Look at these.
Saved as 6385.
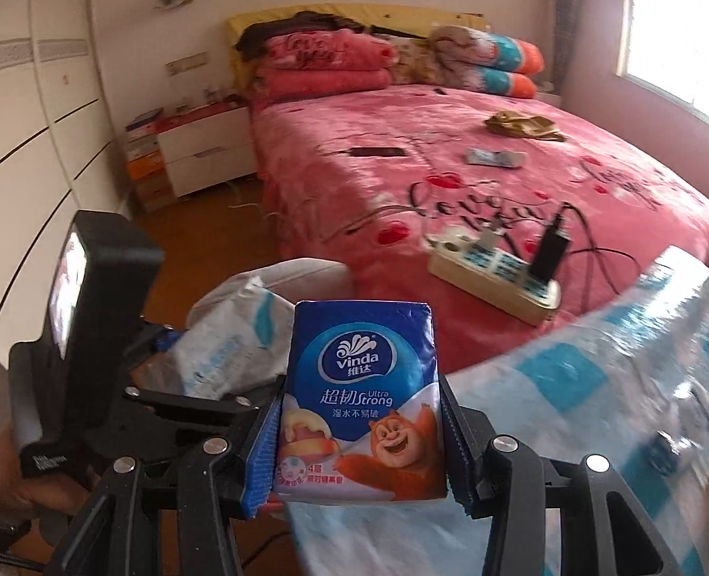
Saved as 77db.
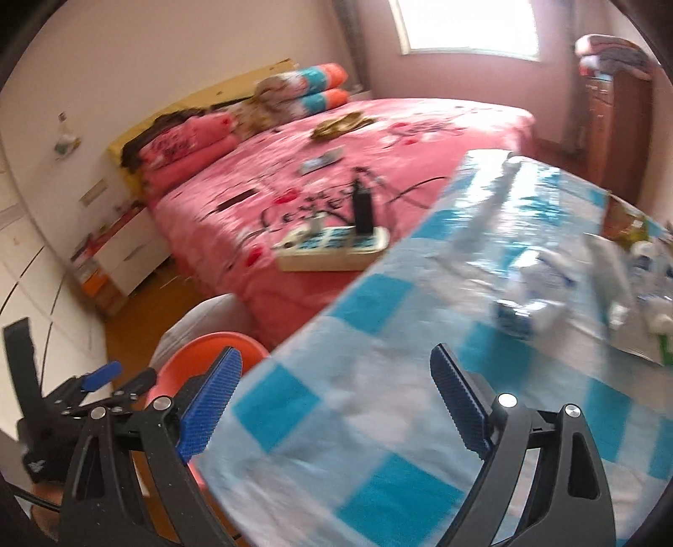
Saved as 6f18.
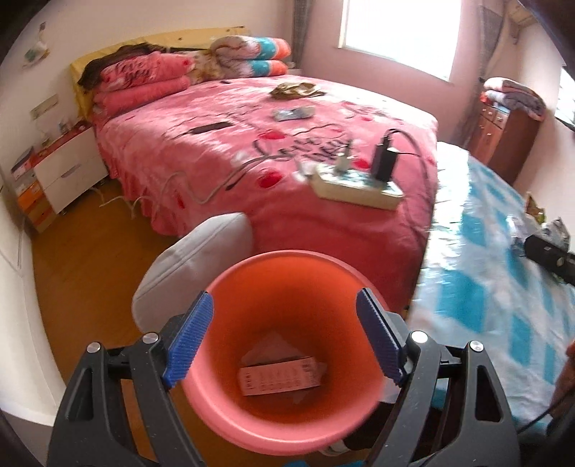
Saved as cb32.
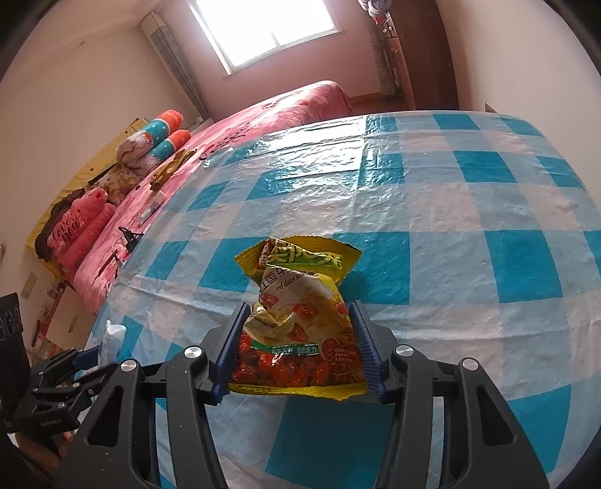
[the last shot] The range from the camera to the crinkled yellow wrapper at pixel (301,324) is 3.9 inches.
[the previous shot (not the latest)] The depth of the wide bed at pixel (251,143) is 20.9 inches.
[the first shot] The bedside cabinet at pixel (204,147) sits 57.0 inches from the camera.
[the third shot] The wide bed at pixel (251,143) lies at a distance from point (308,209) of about 11.3 inches.
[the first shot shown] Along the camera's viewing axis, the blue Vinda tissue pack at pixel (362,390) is 3.7 inches out.
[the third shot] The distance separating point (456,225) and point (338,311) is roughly 7.7 inches.
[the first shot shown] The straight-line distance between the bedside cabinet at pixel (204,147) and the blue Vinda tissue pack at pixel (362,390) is 68.6 inches.
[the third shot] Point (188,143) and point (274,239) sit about 15.1 inches from each other.
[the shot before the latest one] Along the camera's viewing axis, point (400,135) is 25.8 inches out.
